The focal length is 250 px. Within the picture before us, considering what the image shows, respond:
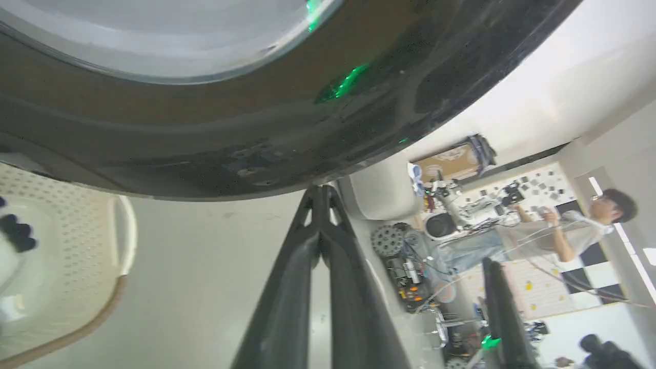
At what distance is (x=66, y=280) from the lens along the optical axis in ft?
1.113

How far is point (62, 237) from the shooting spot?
0.359 metres

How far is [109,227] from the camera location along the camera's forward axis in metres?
0.342

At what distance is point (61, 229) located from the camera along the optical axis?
361mm

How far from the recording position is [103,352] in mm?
370

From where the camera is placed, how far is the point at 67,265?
1.143 feet

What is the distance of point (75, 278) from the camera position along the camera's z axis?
1.113 feet
